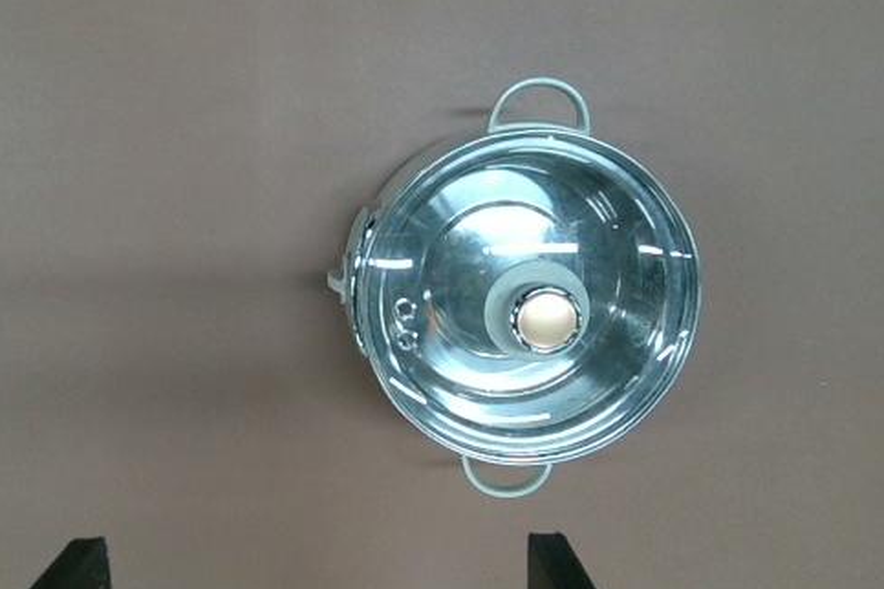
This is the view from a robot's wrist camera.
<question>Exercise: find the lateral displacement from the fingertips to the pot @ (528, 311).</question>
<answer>I'd say 116 mm to the right.</answer>
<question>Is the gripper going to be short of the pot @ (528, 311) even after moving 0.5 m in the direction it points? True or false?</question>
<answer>false</answer>
